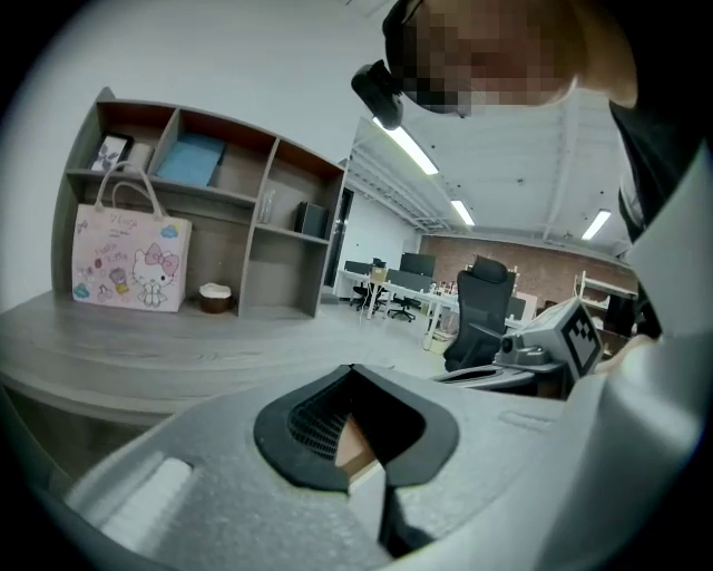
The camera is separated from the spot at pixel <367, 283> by 130.0in.
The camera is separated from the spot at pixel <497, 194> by 91.4in.
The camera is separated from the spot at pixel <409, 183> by 117.3in.
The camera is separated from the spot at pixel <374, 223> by 154.2in.
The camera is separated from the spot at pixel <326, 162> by 19.3in.
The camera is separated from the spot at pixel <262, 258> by 21.4in.
